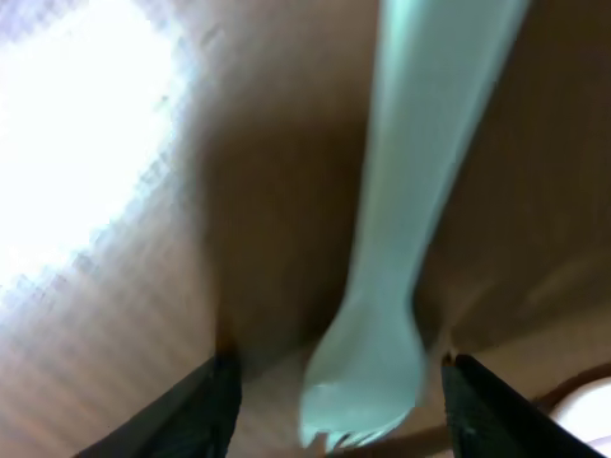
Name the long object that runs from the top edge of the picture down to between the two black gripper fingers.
A fork
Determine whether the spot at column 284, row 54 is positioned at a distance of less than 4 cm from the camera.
no
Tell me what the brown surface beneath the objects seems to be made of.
It seems to be made of wood.
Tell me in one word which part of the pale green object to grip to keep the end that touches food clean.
Handle
